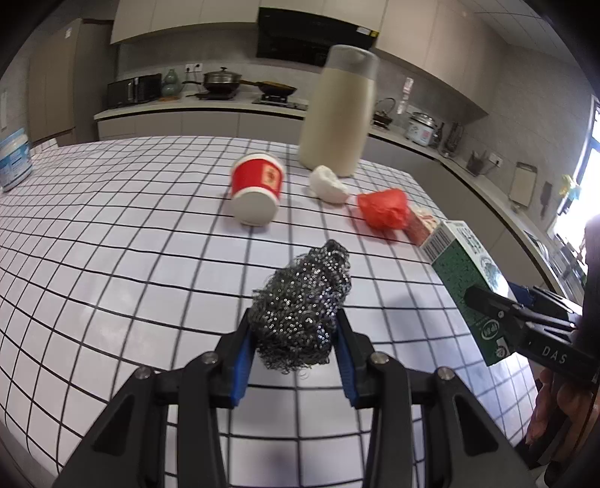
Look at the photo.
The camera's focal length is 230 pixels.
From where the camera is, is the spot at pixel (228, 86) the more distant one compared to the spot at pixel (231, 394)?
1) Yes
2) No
1
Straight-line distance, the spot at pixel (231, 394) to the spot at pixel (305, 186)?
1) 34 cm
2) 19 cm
1
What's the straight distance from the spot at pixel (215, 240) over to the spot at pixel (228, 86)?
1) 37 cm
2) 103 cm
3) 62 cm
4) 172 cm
4
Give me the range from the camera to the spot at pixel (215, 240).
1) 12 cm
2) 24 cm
2
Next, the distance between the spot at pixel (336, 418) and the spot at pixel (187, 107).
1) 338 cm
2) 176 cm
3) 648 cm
2
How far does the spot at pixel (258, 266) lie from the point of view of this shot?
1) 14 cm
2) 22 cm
2
